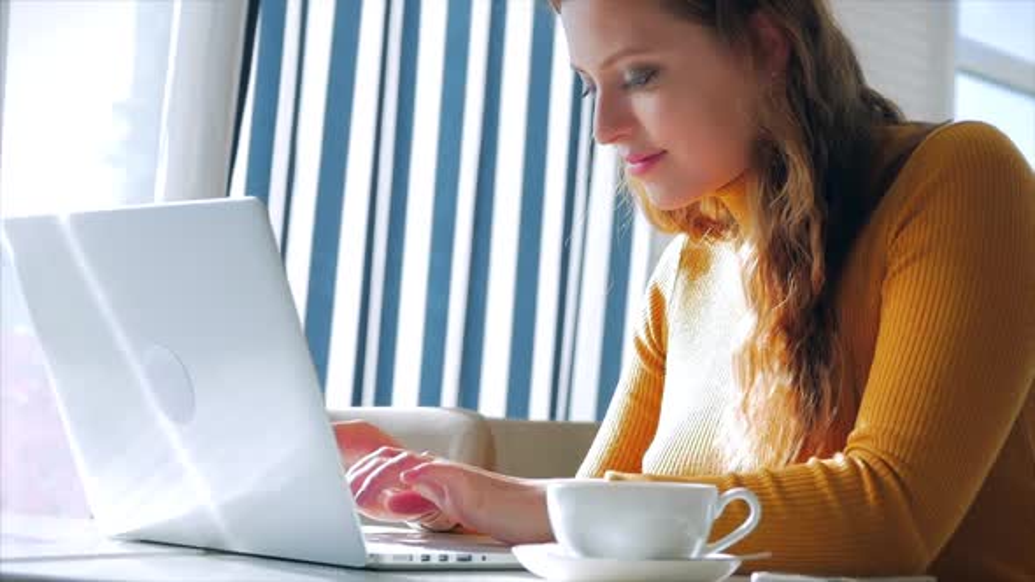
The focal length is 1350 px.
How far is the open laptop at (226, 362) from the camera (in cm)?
91.1
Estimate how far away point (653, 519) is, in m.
0.753
